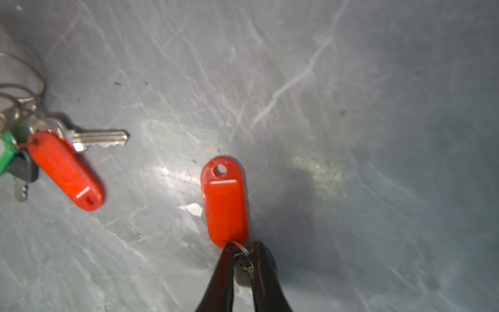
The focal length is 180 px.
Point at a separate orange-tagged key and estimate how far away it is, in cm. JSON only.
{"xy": [51, 153], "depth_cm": 9.5}
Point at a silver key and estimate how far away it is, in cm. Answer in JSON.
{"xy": [103, 138], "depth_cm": 9.5}
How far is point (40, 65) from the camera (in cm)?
9.1
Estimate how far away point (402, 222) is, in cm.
8.5
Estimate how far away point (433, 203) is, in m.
0.08
